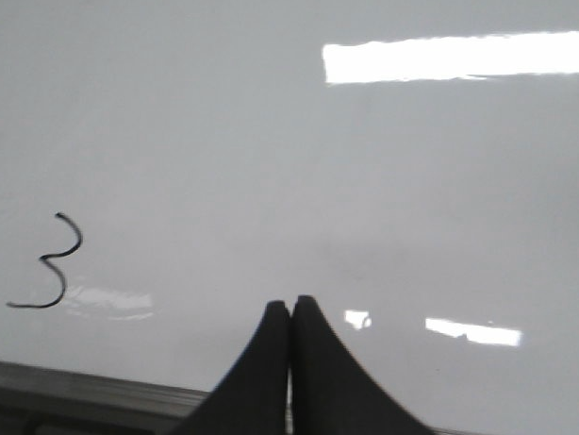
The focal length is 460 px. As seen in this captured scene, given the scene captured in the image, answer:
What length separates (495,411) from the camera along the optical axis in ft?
0.95

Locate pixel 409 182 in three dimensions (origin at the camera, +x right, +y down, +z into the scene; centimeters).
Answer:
(8.2, -2.4, 31.2)

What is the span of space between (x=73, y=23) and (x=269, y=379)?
414 mm

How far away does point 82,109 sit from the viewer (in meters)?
0.38

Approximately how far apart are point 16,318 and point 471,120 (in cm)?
37.1

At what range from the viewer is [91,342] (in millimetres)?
355

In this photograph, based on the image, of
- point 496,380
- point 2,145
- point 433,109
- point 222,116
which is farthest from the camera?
point 2,145

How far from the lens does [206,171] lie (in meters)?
0.35

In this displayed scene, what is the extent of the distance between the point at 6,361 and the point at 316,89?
31.8 centimetres

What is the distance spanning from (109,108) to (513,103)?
0.990 feet

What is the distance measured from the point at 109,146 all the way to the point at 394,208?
228 mm

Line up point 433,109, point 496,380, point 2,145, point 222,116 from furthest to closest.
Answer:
1. point 2,145
2. point 222,116
3. point 433,109
4. point 496,380

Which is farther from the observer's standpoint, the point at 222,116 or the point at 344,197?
the point at 222,116

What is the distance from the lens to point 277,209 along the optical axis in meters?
0.33

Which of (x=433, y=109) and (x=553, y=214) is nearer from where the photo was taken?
(x=553, y=214)

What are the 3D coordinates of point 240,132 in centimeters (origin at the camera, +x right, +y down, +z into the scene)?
(-3.6, -6.4, 34.4)

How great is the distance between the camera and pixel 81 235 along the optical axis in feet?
1.21

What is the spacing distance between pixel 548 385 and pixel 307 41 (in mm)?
278

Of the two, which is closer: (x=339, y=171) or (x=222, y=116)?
(x=339, y=171)

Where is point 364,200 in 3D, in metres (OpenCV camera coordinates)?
(0.052, -0.012, 0.318)

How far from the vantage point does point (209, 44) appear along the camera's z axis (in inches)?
14.14

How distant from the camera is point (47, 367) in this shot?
0.36m

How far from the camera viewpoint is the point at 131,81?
373mm
